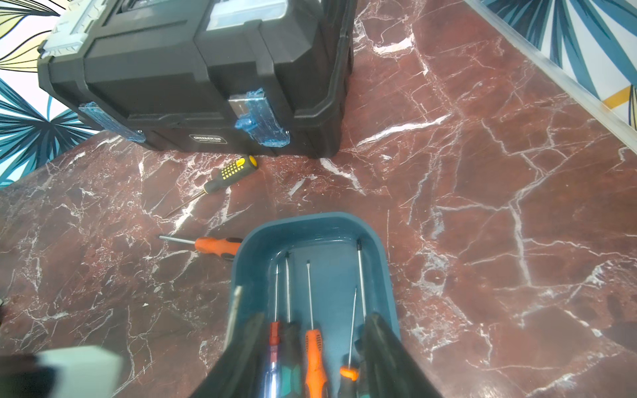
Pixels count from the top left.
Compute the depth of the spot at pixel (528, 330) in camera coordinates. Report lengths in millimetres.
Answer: Around 216 millimetres
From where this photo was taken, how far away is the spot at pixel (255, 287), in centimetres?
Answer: Around 26.7 centimetres
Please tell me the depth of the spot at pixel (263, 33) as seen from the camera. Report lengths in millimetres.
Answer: Around 185 millimetres
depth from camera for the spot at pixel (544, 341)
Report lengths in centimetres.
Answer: Around 21.1 centimetres
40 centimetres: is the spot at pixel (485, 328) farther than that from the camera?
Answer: No
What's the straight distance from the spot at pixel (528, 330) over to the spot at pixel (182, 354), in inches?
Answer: Around 15.8 inches
